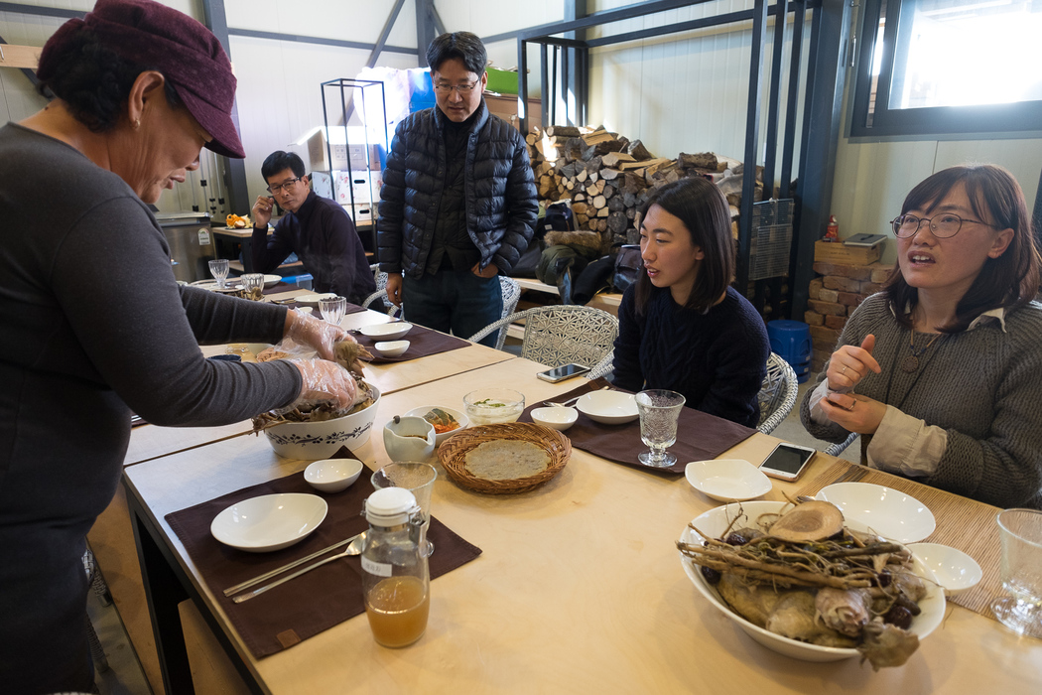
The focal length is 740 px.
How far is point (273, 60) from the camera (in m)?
5.74
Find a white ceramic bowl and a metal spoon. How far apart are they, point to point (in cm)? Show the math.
White ceramic bowl: pixel (771, 638), depth ≈ 79.9 cm
Metal spoon: pixel (346, 553), depth ≈ 103.6 cm
Gap in the image plane ≈ 51.6 cm
Depth gap = 103.6 - 79.9 = 23.7 cm
Distance = sqrt(gap in the image plane^2 + depth gap^2) = sqrt(51.6^2 + 23.7^2) = 56.8 cm
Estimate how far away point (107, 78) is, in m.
0.93
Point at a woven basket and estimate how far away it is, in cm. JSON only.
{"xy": [503, 433], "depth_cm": 136.4}
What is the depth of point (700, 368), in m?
1.76
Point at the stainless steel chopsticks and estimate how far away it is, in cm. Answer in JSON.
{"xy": [285, 568], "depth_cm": 100.6}
